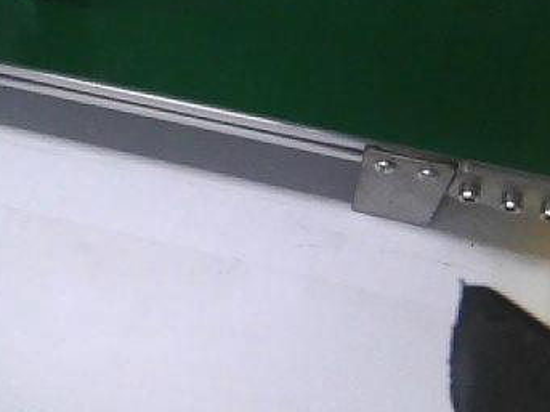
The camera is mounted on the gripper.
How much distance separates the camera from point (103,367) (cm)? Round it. Somewhere near 34cm.
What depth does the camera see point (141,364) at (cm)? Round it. Maybe 34cm.
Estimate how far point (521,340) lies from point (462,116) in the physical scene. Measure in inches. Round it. I'd say 8in.
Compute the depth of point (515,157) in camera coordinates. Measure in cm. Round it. Around 29cm.
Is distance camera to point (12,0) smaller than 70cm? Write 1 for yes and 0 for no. 1
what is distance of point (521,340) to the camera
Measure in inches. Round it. Approximately 4in.
